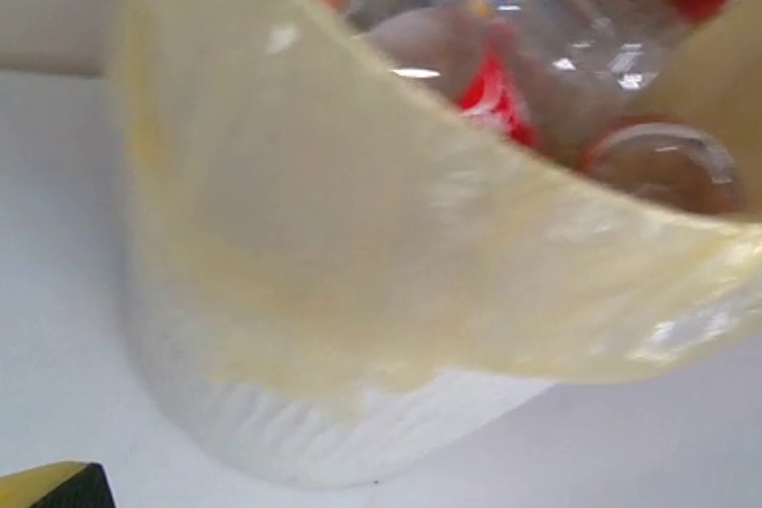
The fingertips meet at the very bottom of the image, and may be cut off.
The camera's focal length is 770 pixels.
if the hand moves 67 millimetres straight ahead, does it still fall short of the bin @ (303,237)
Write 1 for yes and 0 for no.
1
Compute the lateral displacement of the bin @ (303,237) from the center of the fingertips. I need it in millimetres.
Roughly 45 millimetres left for the bin @ (303,237).
